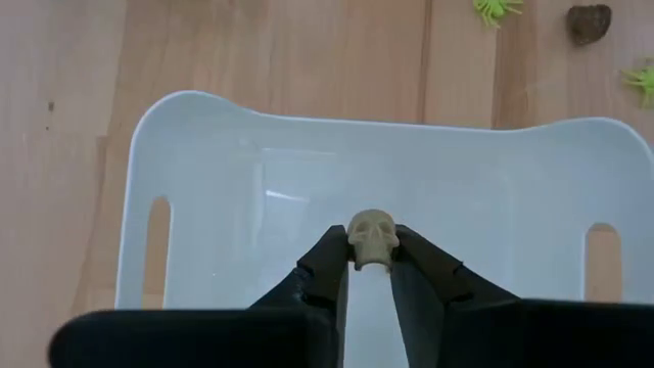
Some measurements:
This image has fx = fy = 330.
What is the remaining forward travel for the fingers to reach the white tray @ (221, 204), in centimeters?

Counting only the direction the gripper points, the white tray @ (221, 204) is ahead of the jaw tips by 8.8 cm.

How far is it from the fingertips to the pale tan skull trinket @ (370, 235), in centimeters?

The pale tan skull trinket @ (370, 235) is located 1.6 cm from the end effector's fingertips.

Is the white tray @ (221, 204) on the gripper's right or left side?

To line up with the white tray @ (221, 204), the gripper must shift left.

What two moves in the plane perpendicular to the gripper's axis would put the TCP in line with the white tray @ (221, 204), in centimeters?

Aligning the claw with the white tray @ (221, 204) in the gripper frame takes 7.6 cm left and 2.3 cm down.

